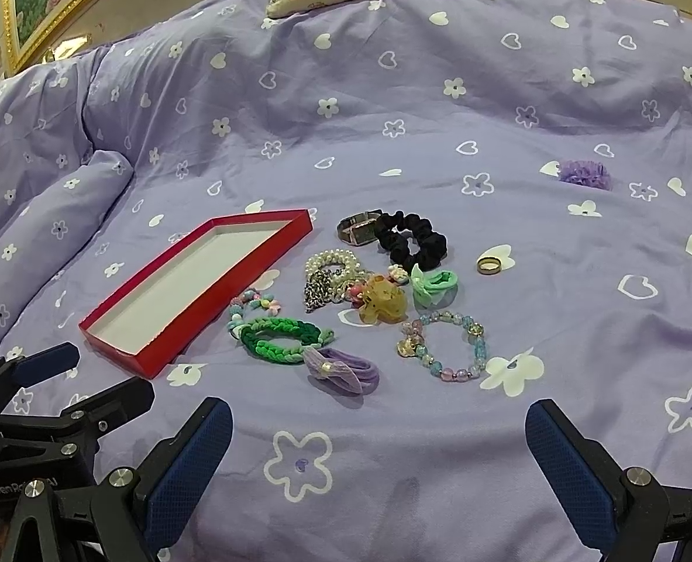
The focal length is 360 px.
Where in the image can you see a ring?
[486, 264]

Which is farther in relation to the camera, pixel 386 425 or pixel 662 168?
pixel 662 168

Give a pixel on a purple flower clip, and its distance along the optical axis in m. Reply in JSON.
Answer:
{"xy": [584, 172], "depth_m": 0.368}

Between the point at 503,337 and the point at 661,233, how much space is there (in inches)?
9.61

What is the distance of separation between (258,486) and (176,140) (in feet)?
2.64

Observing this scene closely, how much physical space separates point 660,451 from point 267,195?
63.1 cm

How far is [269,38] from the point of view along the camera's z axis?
2.006 feet

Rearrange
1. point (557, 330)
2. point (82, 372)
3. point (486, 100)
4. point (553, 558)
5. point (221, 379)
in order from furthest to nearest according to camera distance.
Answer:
1. point (486, 100)
2. point (82, 372)
3. point (221, 379)
4. point (557, 330)
5. point (553, 558)

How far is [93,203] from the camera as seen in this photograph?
0.72 m

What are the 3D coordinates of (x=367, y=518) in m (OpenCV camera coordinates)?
(0.009, 0.120, 0.154)

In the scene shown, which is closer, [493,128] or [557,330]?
[557,330]

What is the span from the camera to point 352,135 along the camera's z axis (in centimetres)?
63.9

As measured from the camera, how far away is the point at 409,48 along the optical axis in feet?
1.91

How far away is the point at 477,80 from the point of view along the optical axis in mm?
549

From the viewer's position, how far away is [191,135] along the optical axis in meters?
0.72

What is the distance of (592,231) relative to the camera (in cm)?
30.8

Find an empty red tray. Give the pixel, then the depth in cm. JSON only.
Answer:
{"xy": [275, 238], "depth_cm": 41.4}

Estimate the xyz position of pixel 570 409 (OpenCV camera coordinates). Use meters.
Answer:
(0.125, 0.071, 0.164)

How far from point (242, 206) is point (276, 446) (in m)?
0.51

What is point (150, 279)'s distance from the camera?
0.47m
